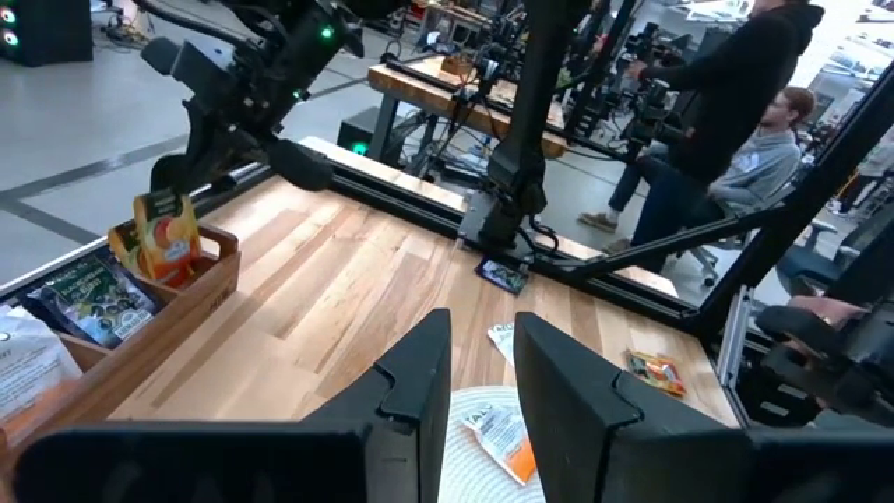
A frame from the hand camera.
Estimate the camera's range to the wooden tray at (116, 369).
31.4 cm

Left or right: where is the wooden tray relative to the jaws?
Left

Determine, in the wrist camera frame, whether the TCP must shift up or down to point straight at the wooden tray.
Down

